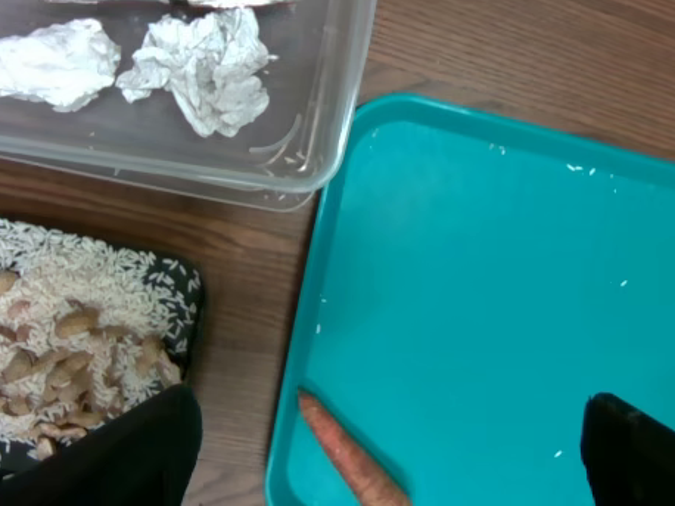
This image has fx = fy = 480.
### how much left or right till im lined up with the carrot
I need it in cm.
1.8 centimetres to the left

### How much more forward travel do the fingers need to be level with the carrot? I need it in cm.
13.7 centimetres

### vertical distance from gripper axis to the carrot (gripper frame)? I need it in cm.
20.2 centimetres down

